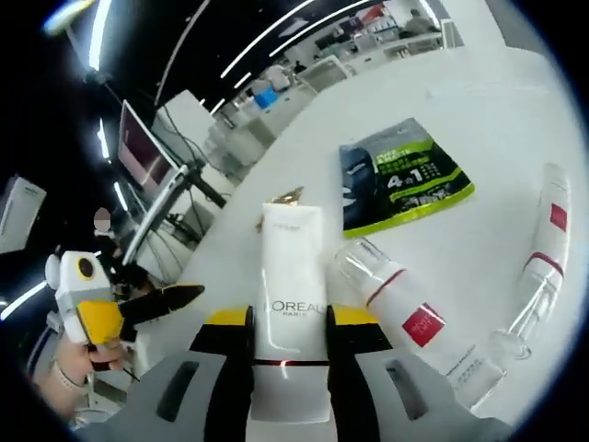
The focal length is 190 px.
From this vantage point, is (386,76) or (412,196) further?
(386,76)

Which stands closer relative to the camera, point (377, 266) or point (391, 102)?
point (377, 266)

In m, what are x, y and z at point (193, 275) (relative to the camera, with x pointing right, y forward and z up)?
(-0.177, 0.312, -0.098)

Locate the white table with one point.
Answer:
(479,110)

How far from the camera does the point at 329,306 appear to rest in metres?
0.103

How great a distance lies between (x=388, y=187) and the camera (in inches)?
6.18

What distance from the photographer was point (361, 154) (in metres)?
0.214

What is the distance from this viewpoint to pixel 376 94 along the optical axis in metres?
0.340

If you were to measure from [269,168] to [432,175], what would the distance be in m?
0.335

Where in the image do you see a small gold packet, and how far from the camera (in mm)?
[285, 195], 274 mm

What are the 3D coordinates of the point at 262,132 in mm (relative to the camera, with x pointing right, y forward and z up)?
(-514, 3218, 1604)

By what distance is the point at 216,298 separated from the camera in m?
0.219

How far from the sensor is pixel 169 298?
16.0 centimetres

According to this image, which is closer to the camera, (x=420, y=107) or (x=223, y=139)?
(x=420, y=107)

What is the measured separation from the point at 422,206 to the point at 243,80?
5653 mm

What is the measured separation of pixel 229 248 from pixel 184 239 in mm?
1569

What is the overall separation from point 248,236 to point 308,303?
0.183 metres

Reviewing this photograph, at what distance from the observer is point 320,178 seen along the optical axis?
24.7 centimetres

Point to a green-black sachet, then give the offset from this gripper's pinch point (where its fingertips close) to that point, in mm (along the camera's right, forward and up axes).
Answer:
(400,180), offset (87, 25, 92)

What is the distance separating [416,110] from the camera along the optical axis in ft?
0.683
